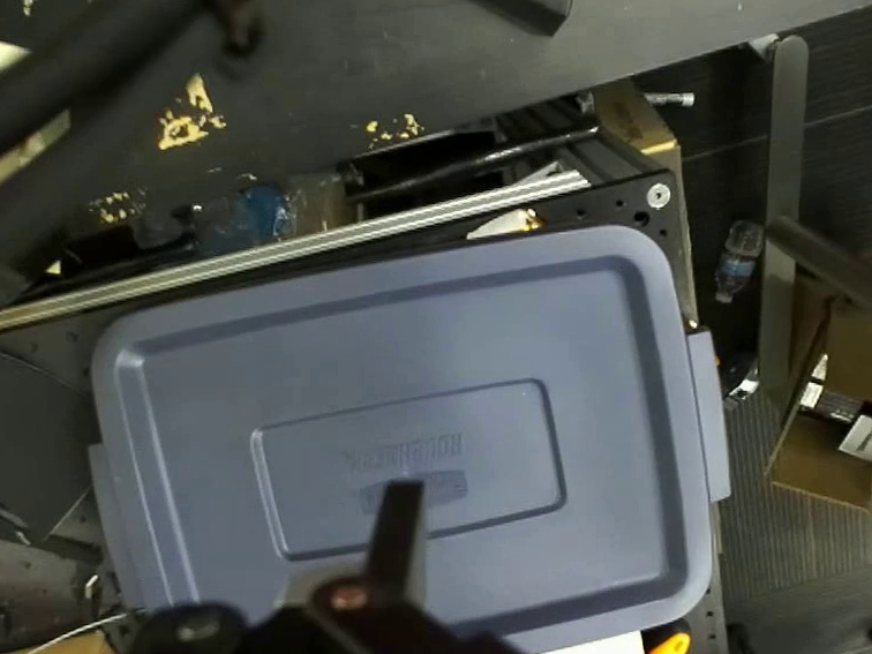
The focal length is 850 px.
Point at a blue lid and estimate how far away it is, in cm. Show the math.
Pixel: (478, 369)
Endpoints: (102, 521), (719, 409)
Apparent size = sqrt((719 - 102)^2 + (521 - 409)^2) = 627 px
Real size: about 40.3 cm
Distance = focal length * real size / apparent size = 850 * 40.3 / 627 = 54.6 cm
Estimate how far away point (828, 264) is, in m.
1.165
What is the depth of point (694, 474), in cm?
53.9
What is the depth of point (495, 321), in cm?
51.1
